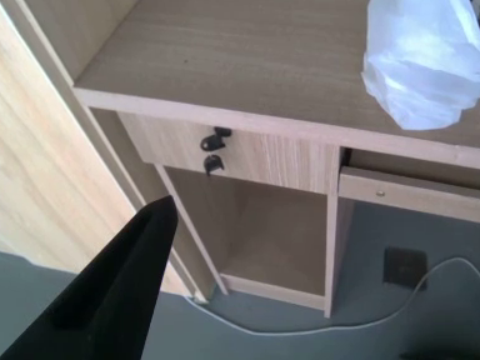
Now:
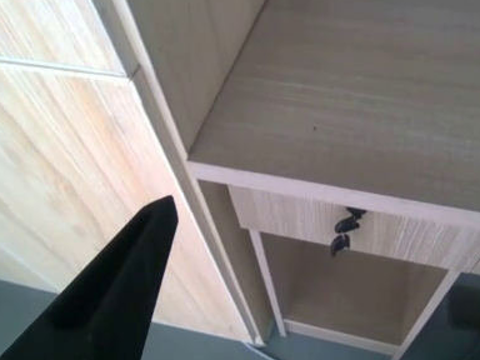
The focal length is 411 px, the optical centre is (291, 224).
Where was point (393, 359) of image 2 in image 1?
[325, 313]
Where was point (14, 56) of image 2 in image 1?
out of view
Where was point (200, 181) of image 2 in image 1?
[92, 109]
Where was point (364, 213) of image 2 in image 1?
[230, 133]
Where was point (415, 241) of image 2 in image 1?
[281, 163]
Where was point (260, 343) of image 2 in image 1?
[201, 298]
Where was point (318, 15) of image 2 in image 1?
out of view
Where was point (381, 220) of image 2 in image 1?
[246, 141]
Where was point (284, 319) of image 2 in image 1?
[220, 273]
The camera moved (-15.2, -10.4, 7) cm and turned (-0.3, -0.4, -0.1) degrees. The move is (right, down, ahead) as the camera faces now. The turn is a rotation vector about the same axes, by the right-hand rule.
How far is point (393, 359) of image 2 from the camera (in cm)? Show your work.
Same point in image 1: (325, 313)
Lens distortion: small
Without the rotation = (325, 313) rotated by (0.3, 0.4, 0.1) degrees = (328, 311)
Disparity in x = 328 - 393 = -65 px
Pixels from centre = 328 - 291 = 37 px
Depth = (focal length × move right - pixels from centre × move ahead) / disparity = (411 × (-15.2) - 37 × 7) / (-65) = (-6247.2 - 259) / (-65) = -6506.2 / (-65) = 100.1 cm
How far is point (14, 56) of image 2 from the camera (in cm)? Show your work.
Same point in image 1: out of view, so can't triangulate
Estimated depth ≈ 32.8 cm
